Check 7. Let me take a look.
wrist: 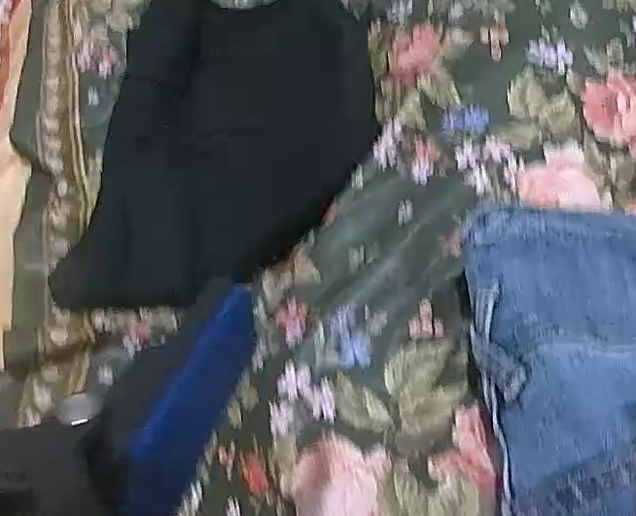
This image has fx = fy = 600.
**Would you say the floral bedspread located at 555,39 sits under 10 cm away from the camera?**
No

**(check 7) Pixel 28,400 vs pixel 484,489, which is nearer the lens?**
Pixel 484,489

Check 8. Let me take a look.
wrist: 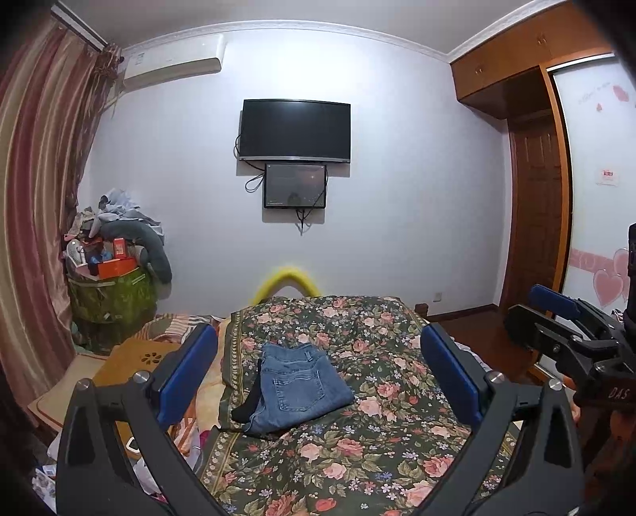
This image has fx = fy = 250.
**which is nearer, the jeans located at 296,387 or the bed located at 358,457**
The bed

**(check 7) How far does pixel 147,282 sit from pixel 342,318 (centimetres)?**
15.4 cm

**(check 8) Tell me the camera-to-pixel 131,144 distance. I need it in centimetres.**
126.5 cm

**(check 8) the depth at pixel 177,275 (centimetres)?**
151.5 cm

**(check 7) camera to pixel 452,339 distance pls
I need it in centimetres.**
25.1 cm

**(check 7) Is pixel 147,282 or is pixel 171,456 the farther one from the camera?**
Pixel 147,282

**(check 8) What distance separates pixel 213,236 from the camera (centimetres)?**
152.0 cm

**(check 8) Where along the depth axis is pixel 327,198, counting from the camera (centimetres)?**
160.5 cm

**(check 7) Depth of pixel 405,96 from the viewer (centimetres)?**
31.9 cm

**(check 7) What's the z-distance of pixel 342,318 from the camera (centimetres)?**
26.8 cm

